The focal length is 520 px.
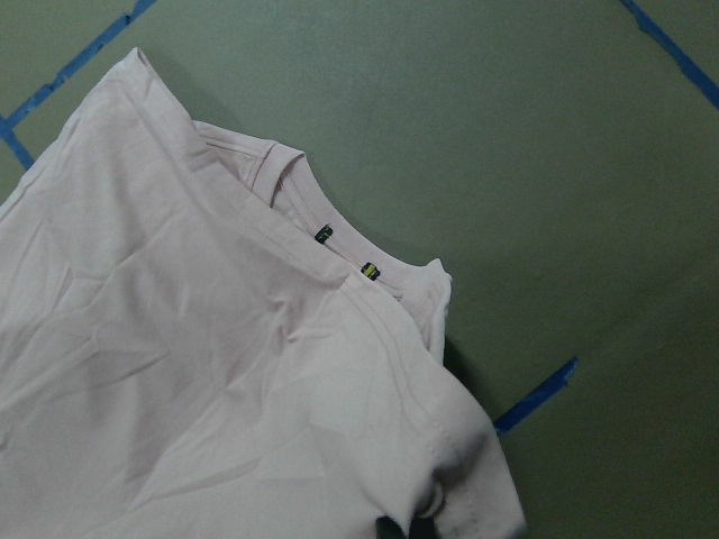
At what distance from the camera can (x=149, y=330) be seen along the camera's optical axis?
0.355m

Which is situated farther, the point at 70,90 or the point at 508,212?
the point at 70,90

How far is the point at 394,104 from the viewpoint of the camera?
356mm

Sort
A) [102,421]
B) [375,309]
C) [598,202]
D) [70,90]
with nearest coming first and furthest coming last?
[375,309], [598,202], [102,421], [70,90]

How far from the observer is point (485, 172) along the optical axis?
0.345 meters

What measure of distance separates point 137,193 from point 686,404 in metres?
0.386

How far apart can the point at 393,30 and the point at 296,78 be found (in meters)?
0.075

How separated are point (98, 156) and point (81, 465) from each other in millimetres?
216

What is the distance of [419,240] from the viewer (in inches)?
13.61

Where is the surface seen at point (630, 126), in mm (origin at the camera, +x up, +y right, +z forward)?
(92, 175, 336)

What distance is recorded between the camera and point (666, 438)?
1.038 ft

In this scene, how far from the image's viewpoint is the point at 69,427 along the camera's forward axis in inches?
14.14

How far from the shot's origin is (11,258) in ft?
1.232

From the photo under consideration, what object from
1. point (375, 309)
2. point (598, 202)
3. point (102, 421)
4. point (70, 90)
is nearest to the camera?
point (375, 309)

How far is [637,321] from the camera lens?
0.325 meters

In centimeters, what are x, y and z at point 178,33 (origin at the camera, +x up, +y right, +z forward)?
(17.1, -13.3, 37.9)

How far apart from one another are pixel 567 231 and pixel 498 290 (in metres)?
0.058

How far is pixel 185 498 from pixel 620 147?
14.15 inches

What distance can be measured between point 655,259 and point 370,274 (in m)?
0.181

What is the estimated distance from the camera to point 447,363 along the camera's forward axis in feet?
1.103

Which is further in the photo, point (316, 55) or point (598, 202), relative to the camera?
point (316, 55)

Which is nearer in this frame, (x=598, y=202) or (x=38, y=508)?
(x=598, y=202)

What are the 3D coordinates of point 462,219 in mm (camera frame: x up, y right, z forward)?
(32, 67, 344)
